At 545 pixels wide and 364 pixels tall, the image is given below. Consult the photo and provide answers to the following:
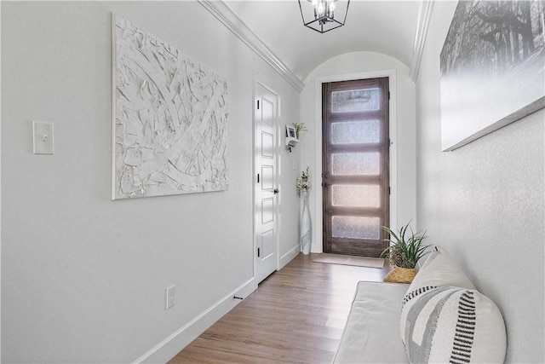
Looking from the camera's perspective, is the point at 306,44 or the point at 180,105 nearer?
the point at 180,105

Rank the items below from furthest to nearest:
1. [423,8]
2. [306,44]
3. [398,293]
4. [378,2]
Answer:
1. [306,44]
2. [378,2]
3. [423,8]
4. [398,293]

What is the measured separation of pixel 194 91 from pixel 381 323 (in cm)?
179

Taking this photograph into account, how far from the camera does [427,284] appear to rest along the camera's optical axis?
1.20m

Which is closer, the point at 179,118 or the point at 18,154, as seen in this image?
the point at 18,154

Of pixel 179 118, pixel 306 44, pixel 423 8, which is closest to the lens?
pixel 179 118

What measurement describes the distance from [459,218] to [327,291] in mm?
2010

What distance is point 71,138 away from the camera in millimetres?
1454

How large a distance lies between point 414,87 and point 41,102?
4.39 metres

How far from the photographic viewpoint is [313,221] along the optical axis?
5.04 metres

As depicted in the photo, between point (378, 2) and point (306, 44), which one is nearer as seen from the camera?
point (378, 2)

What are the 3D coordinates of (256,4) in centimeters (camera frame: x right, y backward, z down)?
(-14, -299, -157)

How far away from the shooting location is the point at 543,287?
62 centimetres

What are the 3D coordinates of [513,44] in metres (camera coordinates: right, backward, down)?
(0.50, -0.70, -0.28)

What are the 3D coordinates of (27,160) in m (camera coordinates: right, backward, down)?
(-0.93, -1.29, -0.08)

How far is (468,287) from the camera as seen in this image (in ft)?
3.59

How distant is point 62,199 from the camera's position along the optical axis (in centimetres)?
142

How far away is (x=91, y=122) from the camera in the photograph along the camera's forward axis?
5.08ft

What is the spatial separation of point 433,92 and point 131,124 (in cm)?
204

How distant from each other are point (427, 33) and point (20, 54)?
285 cm

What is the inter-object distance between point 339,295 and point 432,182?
1.35m

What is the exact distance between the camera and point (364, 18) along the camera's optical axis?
3.76 metres

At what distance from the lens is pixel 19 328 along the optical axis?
4.14 feet
